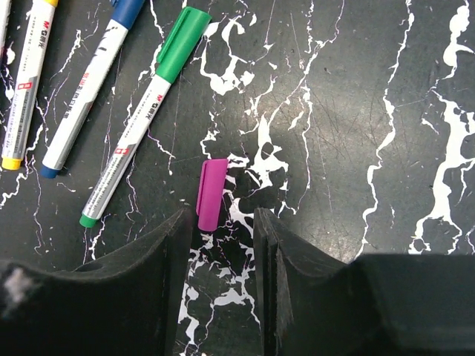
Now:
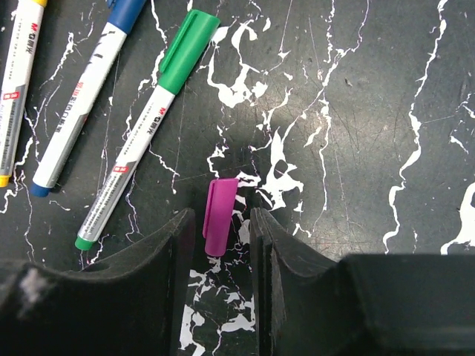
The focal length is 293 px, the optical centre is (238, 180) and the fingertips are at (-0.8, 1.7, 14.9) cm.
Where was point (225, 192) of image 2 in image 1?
[217, 173]
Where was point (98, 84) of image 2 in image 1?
[102, 75]
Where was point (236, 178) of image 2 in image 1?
[226, 159]
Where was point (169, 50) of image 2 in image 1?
[165, 43]
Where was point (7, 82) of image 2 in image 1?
[22, 74]
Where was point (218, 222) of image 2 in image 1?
[210, 201]
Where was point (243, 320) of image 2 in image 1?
[234, 294]
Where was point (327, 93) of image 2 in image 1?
[308, 81]
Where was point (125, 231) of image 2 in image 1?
[126, 211]
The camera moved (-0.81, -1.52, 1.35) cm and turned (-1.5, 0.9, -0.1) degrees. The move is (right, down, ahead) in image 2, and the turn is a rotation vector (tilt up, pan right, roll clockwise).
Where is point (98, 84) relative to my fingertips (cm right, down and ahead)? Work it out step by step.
Same point in image 1: (102, 75)
Lens distortion: small
Corrected for the turn = (102, 75) rotated by (1.5, -0.9, 0.1) degrees = (95, 65)
Shift in y = 65 - 84 = -19 px
Pixels from centre = 65 - 180 = -115 px
Depth = (focal length × move down - pixels from centre × move ahead) / shift = (293 × (-1.52) - (-115) × 1.35) / (-19) = (-445.36 - (-155.25)) / (-19) = -290.11 / (-19) = 15.3 cm
Right of the camera = (x - centre x) × depth / focal length = (98 - 238) × 15.3 / 293 = -7.3 cm
Down from the camera = (y - centre y) × depth / focal length = (84 - 180) × 15.3 / 293 = -5.0 cm
Offset = (right, down, depth) - fingertips = (-7.3, -5.0, 15.3) - (-0.8, 1.7, 14.9) = (-6.5, -6.7, 0.4) cm
Is that point where the fingertips would close? no
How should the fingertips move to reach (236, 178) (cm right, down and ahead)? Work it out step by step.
Same point in image 1: (226, 159)
Lens distortion: small
Corrected for the turn = (226, 159) rotated by (1.5, -0.9, 0.1) degrees = (221, 151)
Shift in y = 151 - 178 = -27 px
Pixels from centre = 151 - 180 = -29 px
Depth = (focal length × move down - pixels from centre × move ahead) / shift = (293 × (-1.52) - (-29) × 1.35) / (-27) = (-445.36 - (-39.15)) / (-27) = -406.21 / (-27) = 15.0 cm
Right of the camera = (x - centre x) × depth / focal length = (236 - 238) × 15.0 / 293 = -0.1 cm
Down from the camera = (y - centre y) × depth / focal length = (178 - 180) × 15.0 / 293 = -0.1 cm
Offset = (right, down, depth) - fingertips = (-0.1, -0.1, 15.0) - (-0.8, 1.7, 14.9) = (0.7, -1.8, 0.1) cm
Is that point where the fingertips would close? maybe
